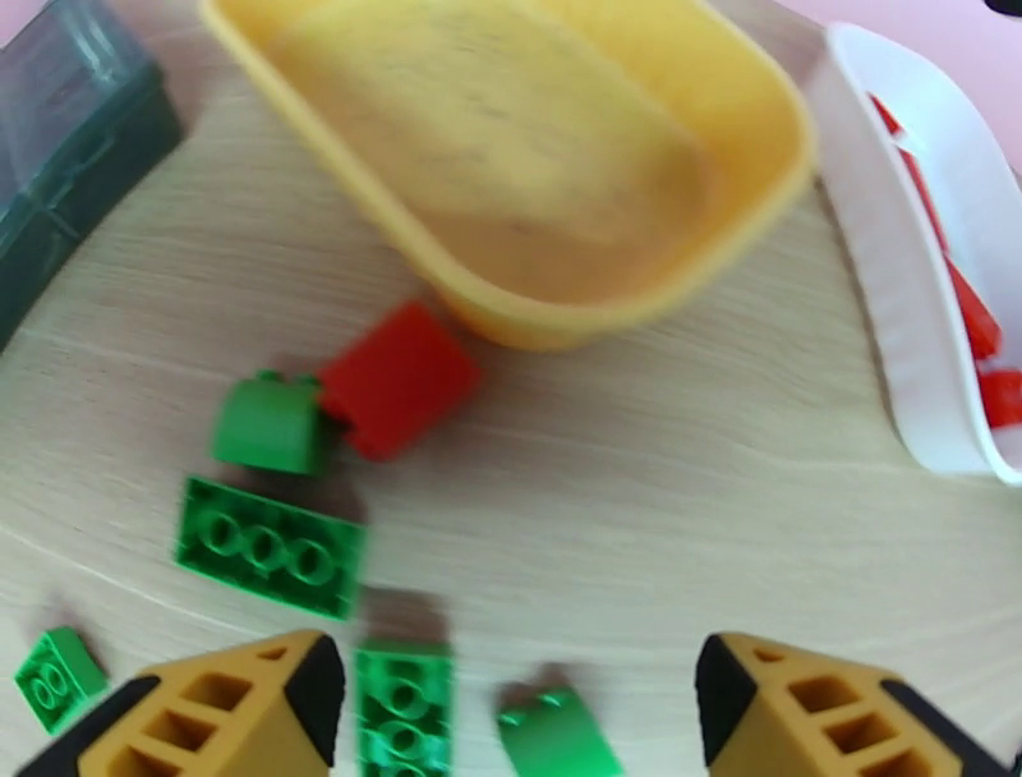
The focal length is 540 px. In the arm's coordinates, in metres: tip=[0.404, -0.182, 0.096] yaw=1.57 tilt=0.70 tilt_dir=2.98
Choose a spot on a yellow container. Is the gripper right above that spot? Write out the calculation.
Yellow container: at (768, 141)
Where the gripper would land: (484, 594)
Offset right in the picture ≈ 0.103 m
Offset up in the picture ≈ 0.164 m
Picture right, in the arm's axes = (cos(yaw), sin(yaw)) = (cos(1.57), sin(1.57)) = (0.001, 1.000)
Picture up, in the arm's axes = (-sin(yaw), cos(yaw)) = (-1.000, 0.001)
Move = offset right × picture right + offset up × picture up = 0.103 × (0.001, 1.000) + 0.164 × (-1.000, 0.001) = (-0.164, 0.103) m
Goal = tip + move = (0.404, -0.182) + (-0.164, 0.103) = (0.240, -0.079) m
Length of the move = √((-0.164)² + 0.103²) = 0.194 m
Lined up (within 0.02 m)? 0.194 ≥ 0.02, so no
